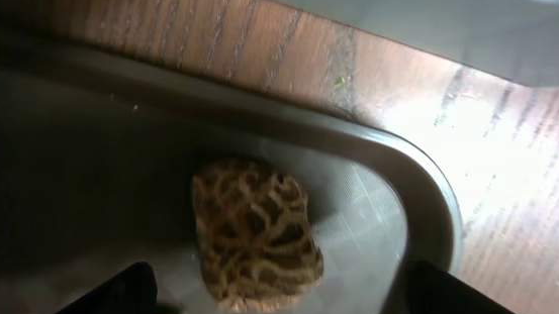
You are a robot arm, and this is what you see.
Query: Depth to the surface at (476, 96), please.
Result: 12.1 centimeters
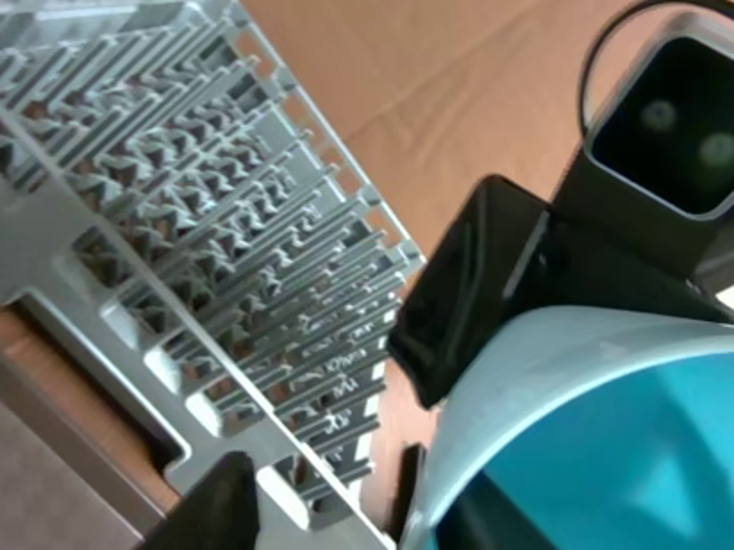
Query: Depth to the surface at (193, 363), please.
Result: 36.5 centimeters
